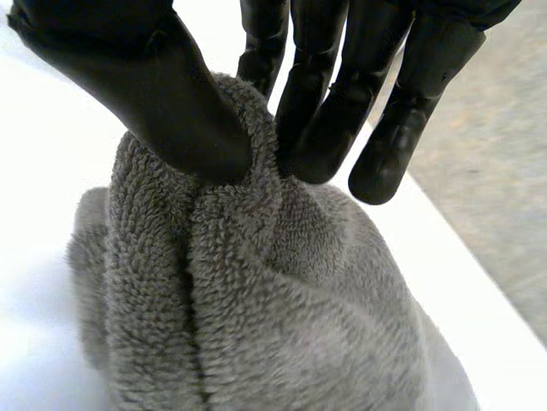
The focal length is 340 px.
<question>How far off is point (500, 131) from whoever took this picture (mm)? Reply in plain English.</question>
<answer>The range from the camera to point (500, 131) is 626 millimeters.</answer>
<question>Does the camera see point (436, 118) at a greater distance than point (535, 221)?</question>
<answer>yes</answer>
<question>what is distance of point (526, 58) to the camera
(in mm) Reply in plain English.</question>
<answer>The camera sees point (526, 58) at a depth of 616 millimeters.</answer>
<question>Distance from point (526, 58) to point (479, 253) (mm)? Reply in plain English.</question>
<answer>Measured in 3D, the distance from point (479, 253) to point (526, 58) is 369 millimeters.</answer>
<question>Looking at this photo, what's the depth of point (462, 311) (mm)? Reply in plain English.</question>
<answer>The distance from the camera to point (462, 311) is 479 millimeters.</answer>
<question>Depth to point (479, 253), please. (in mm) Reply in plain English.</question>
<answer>Point (479, 253) appears at a camera distance of 614 millimeters.</answer>
